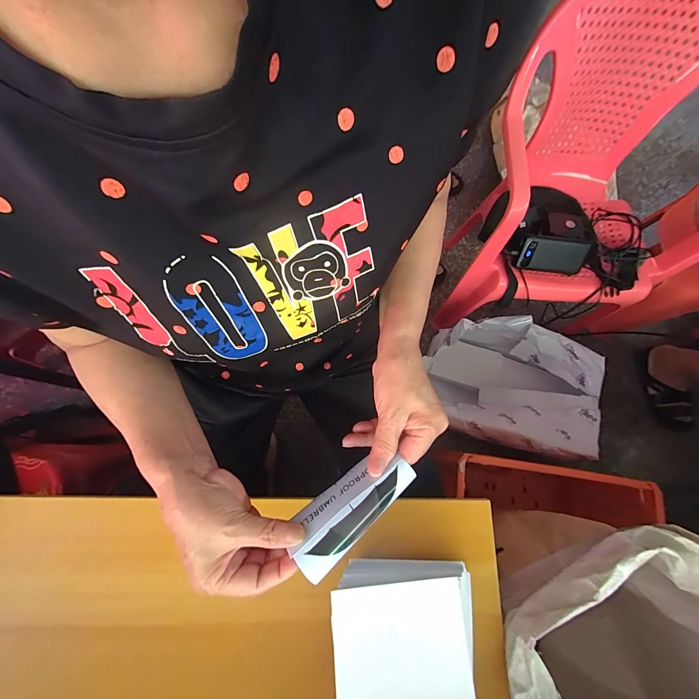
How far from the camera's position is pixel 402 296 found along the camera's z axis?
307 millimetres

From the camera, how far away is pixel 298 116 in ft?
0.489

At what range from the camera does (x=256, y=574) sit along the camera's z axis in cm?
24.6

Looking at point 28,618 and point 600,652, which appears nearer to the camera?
point 28,618

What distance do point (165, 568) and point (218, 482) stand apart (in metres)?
0.177

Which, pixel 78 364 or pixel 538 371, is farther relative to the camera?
pixel 538 371

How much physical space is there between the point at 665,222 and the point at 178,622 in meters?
1.299

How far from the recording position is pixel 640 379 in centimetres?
102.3

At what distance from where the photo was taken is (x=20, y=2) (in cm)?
9.9

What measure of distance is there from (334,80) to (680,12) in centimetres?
81.2

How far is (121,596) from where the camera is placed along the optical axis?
0.335 metres

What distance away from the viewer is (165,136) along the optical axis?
0.127 metres

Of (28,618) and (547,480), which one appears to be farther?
(547,480)

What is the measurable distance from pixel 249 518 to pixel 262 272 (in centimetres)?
19.6

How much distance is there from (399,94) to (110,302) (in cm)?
22.3

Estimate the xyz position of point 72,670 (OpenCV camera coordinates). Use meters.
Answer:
(-0.284, 0.329, 0.316)

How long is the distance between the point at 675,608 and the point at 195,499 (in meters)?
0.678

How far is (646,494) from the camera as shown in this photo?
629mm

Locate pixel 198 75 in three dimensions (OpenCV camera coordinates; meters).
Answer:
(-0.060, -0.109, 0.123)

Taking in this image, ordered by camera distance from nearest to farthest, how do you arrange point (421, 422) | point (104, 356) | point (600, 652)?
1. point (421, 422)
2. point (104, 356)
3. point (600, 652)

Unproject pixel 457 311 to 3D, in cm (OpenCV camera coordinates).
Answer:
(27.9, -9.8, 79.5)

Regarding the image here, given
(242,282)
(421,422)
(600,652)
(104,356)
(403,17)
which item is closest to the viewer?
(403,17)

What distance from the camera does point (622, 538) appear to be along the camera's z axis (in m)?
0.352
